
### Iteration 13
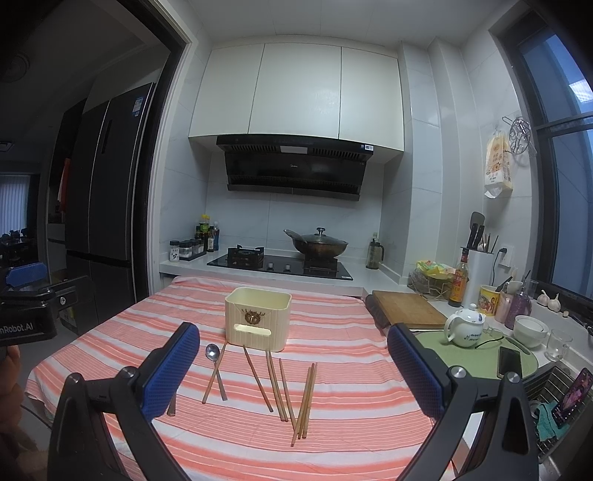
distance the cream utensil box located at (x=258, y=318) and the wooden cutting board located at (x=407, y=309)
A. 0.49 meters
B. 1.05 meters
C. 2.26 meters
A. 0.49 meters
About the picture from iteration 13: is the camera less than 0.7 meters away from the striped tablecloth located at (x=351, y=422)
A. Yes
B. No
A. Yes
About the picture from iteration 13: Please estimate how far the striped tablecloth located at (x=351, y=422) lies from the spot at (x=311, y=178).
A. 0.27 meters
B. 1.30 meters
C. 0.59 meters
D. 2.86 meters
B. 1.30 meters

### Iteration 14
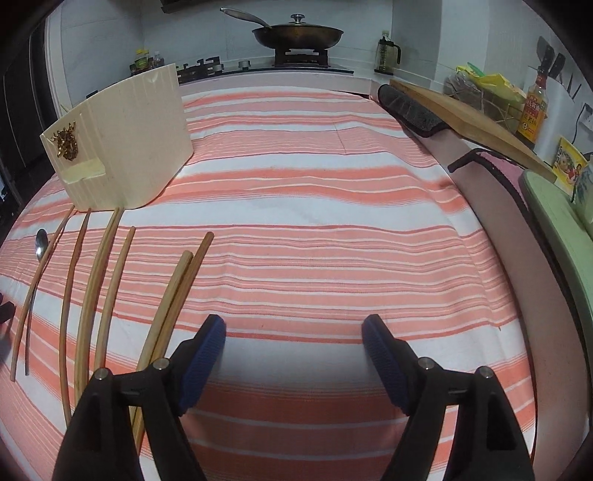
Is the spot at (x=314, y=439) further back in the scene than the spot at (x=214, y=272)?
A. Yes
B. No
B. No

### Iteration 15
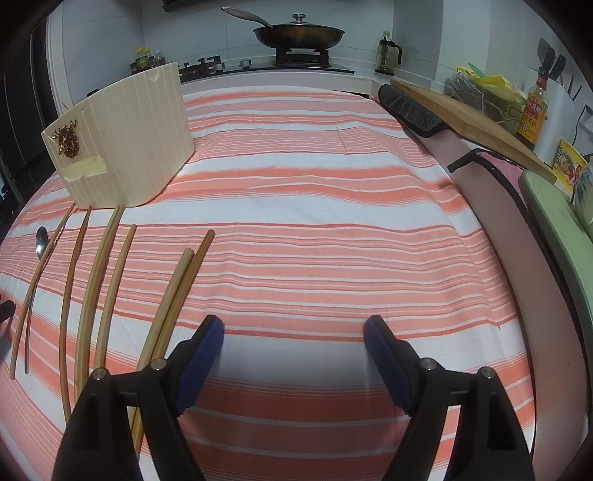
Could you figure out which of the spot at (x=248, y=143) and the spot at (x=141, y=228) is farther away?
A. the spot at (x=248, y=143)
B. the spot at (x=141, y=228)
A. the spot at (x=248, y=143)
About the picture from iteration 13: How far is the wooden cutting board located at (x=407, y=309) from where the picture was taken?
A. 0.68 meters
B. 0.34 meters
A. 0.68 meters
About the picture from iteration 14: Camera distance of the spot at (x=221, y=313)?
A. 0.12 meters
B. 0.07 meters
A. 0.12 meters

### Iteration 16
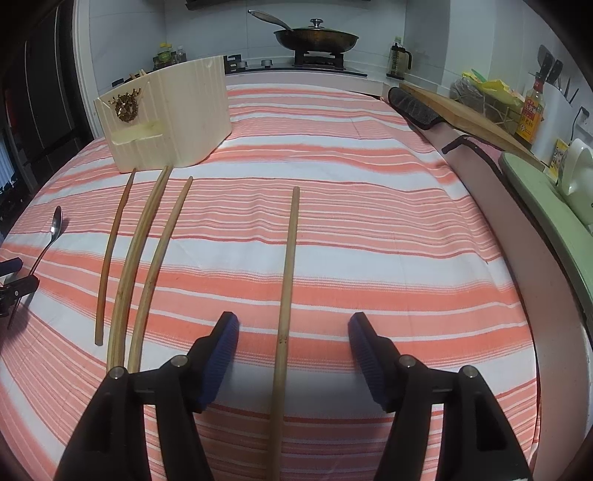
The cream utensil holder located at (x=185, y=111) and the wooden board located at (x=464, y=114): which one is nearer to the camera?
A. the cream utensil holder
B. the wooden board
A. the cream utensil holder

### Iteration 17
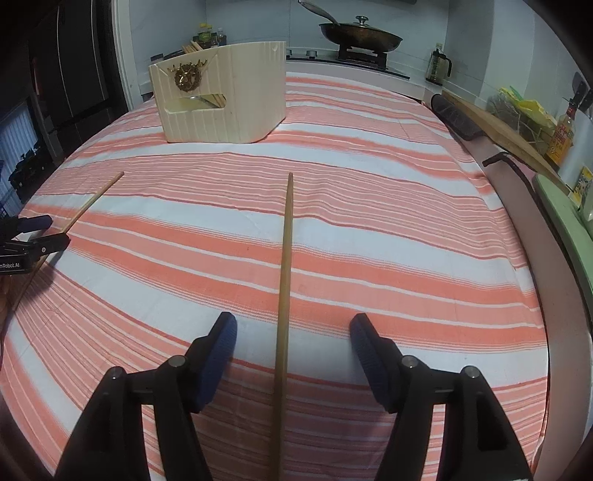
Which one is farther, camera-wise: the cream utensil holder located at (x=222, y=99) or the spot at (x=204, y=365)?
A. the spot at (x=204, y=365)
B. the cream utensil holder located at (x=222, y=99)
B. the cream utensil holder located at (x=222, y=99)
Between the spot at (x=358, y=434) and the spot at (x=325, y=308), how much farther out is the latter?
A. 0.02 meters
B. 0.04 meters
B. 0.04 meters
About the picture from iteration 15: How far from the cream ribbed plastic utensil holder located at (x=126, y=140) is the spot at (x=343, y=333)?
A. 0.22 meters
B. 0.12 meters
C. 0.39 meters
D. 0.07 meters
A. 0.22 meters
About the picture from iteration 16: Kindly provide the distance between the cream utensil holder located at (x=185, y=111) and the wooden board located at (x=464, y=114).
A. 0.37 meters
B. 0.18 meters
A. 0.37 meters
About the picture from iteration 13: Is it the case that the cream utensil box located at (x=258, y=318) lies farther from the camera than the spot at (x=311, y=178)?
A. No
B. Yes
A. No
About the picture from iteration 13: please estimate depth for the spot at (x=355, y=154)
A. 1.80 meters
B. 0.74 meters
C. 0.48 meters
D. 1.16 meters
D. 1.16 meters
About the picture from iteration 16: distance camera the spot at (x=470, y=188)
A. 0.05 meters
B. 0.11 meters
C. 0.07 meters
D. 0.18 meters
D. 0.18 meters
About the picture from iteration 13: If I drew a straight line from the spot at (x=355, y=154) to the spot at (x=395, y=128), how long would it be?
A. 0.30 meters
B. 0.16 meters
A. 0.30 meters
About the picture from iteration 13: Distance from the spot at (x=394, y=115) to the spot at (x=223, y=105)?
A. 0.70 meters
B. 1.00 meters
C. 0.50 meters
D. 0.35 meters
B. 1.00 meters
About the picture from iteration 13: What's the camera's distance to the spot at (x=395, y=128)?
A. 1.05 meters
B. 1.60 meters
A. 1.05 meters
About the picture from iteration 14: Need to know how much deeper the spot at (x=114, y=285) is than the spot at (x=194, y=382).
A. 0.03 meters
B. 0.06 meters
B. 0.06 meters
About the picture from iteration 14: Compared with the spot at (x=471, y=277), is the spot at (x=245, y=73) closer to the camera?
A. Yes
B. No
B. No
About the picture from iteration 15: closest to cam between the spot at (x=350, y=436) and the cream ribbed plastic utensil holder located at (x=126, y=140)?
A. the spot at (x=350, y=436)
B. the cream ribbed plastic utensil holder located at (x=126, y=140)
A. the spot at (x=350, y=436)
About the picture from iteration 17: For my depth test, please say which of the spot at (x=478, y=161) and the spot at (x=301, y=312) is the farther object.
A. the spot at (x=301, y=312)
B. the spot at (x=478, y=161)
B. the spot at (x=478, y=161)
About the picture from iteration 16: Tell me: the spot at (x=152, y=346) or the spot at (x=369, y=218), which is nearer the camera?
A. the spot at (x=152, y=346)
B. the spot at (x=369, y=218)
A. the spot at (x=152, y=346)
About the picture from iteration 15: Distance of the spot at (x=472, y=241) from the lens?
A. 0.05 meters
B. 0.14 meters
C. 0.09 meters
B. 0.14 meters
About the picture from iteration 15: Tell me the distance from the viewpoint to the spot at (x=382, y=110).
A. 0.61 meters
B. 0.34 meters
B. 0.34 meters
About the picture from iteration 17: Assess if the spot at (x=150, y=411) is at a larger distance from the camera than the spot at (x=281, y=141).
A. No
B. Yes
A. No
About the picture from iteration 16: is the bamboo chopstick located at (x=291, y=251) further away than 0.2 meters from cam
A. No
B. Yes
A. No
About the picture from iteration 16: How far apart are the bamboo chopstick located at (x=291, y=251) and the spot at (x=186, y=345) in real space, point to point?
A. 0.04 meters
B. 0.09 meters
B. 0.09 meters
